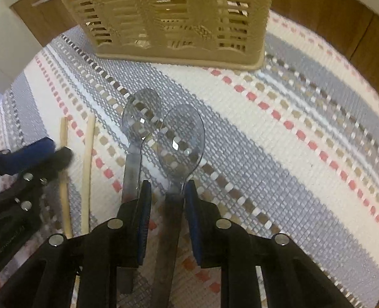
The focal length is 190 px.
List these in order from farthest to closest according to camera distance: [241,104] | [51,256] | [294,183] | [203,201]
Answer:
[241,104] → [294,183] → [203,201] → [51,256]

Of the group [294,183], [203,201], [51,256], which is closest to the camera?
[51,256]

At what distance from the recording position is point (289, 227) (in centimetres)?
11.6

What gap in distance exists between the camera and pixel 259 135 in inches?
5.47

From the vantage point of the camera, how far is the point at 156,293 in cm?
11.0

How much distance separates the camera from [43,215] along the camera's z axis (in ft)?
0.441

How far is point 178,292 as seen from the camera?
110 mm

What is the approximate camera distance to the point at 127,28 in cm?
13.7

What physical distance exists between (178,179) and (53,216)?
116 millimetres

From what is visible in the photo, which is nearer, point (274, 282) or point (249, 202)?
point (274, 282)

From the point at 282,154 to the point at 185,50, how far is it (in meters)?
0.118

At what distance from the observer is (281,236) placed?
7.3 cm

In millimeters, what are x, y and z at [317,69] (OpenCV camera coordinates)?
(132, -82, 152)

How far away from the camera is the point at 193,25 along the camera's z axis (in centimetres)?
12.3

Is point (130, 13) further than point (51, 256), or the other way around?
point (130, 13)

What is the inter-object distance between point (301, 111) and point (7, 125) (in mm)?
348

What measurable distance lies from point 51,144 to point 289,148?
0.201 m

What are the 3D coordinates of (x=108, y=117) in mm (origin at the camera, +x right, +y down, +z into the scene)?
(-70, -31, 157)

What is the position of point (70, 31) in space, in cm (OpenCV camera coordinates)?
(-18.5, -19.4, 21.9)

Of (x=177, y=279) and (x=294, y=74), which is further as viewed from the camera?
(x=294, y=74)

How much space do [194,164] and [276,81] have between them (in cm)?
10.4

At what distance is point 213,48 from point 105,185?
0.462ft

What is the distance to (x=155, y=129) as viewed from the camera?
0.149 m
